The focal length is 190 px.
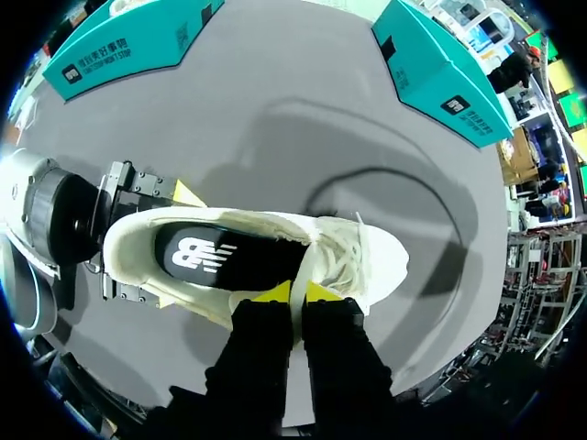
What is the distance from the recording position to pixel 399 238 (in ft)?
0.83

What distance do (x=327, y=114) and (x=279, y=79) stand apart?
9.1 cm

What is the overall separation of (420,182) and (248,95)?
0.979ft

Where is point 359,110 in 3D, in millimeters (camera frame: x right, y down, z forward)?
(97, -157, 263)

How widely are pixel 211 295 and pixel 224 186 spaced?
4.70 inches

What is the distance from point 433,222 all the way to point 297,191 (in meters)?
0.24

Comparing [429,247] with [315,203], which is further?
[429,247]

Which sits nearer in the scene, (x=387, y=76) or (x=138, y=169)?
(x=138, y=169)

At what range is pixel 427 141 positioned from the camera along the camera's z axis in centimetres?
29.5

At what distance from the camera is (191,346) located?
0.576ft

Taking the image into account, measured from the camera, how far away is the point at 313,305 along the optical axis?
9.0 cm

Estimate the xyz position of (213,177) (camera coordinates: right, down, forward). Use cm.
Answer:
(-9.7, -3.9, 20.7)

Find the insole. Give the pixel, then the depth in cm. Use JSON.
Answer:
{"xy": [220, 258], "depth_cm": 16.4}

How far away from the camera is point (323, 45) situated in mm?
269

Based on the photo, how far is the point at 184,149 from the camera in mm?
201

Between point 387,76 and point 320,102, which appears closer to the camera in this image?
point 320,102

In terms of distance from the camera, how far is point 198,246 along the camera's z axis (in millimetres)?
158

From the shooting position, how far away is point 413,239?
26.0 cm
